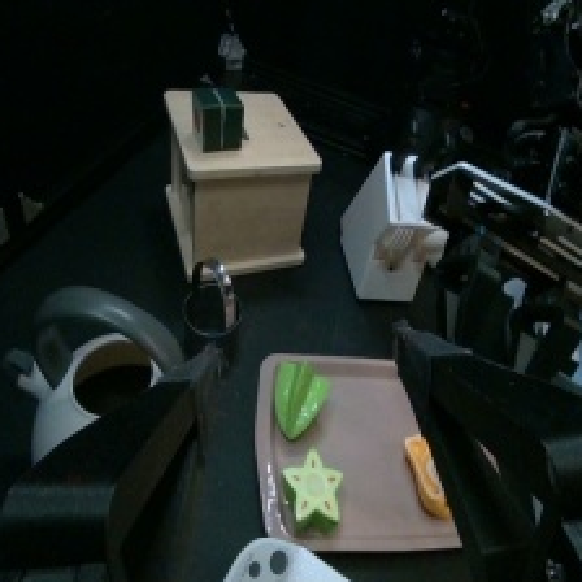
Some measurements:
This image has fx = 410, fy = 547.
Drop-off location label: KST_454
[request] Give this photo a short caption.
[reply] Gripper above toy kitchen items
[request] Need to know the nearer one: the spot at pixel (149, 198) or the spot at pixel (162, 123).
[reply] The nearer one is the spot at pixel (149, 198).
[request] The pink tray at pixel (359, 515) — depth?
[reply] It's about 33.8 cm away.
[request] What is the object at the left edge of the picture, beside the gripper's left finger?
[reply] It is a white kettle with a grey handle and an open top.
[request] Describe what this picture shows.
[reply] A gripper's two dark fingers reach over a dark surface holding a tray of toy fruit pieces, a kettle, a wooden box and a white utensil holder.
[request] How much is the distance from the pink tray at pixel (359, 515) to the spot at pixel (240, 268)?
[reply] Somewhere around 26.3 cm.
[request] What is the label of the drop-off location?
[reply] KST_454
